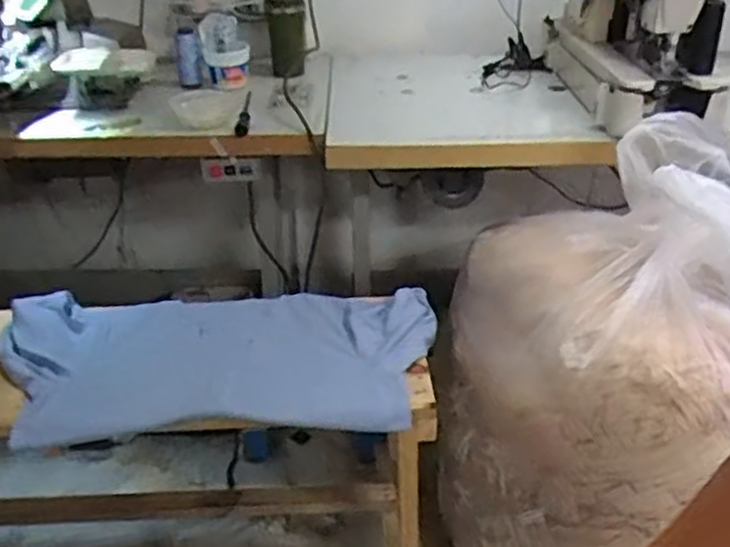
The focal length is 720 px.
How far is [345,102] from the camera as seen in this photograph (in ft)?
4.62

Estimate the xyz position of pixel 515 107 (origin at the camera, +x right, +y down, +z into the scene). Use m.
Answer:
(0.315, -0.348, 1.508)

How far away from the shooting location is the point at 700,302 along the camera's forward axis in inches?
40.90

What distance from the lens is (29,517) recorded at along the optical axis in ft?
4.51

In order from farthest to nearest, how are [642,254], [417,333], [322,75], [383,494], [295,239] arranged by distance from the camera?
[295,239]
[322,75]
[383,494]
[417,333]
[642,254]

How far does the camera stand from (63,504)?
1.38 meters

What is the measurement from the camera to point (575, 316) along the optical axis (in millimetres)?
1009

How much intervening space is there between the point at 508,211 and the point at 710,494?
6.113 ft

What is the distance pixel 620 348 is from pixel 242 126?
71.8 centimetres

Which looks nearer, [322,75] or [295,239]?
[322,75]

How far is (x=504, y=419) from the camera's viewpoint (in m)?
1.05

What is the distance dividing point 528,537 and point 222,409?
0.50 m

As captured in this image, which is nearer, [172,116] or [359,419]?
[359,419]

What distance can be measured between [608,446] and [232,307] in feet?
2.18

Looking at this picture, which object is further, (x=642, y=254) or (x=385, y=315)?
(x=385, y=315)

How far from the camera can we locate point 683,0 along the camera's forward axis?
3.812 ft

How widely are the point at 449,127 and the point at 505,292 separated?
41.3cm

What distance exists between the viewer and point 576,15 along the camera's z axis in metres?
1.44

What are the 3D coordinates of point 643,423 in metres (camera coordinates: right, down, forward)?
(0.352, 0.190, 0.920)

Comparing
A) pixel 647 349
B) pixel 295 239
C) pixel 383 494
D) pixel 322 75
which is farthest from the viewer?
pixel 295 239

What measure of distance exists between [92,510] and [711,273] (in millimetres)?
1161

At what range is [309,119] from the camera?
4.821 feet

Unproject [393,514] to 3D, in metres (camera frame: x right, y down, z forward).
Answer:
(0.053, 0.447, 1.355)
